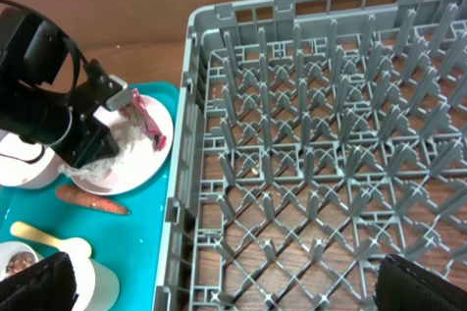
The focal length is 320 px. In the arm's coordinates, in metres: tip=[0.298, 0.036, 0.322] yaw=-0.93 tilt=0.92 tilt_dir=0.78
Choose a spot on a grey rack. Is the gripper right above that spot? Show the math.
Grey rack: at (304, 174)
Spot straight below the gripper: (271, 305)
Error right in the picture ≈ 0.053 m
Error up in the picture ≈ 0.156 m
Picture right, in the arm's axes = (cos(yaw), sin(yaw)) = (cos(-0.93), sin(-0.93)) = (0.598, -0.802)
Picture up, in the arm's axes = (-sin(yaw), cos(yaw)) = (0.802, 0.598)
Move = error right × picture right + error up × picture up = 0.053 × (0.598, -0.802) + 0.156 × (0.802, 0.598) = (0.157, 0.051) m
New position = tip + move = (0.298, 0.036) + (0.157, 0.051) = (0.455, 0.087) m
Length of the move = √(0.157² + 0.051²) = 0.165 m
Lined up (within 0.02 m)? 0.165 ≥ 0.02, so no
